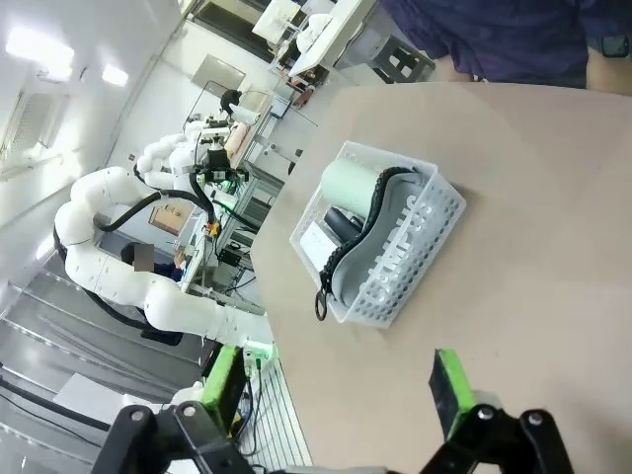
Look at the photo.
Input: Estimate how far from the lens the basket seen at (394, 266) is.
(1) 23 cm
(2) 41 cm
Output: 2
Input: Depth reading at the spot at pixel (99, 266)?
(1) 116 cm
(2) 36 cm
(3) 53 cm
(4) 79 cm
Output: 4
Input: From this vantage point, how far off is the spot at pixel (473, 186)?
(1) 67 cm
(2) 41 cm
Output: 2
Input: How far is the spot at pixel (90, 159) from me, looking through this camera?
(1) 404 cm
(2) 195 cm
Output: 1
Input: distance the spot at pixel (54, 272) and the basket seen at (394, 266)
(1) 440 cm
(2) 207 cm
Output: 1
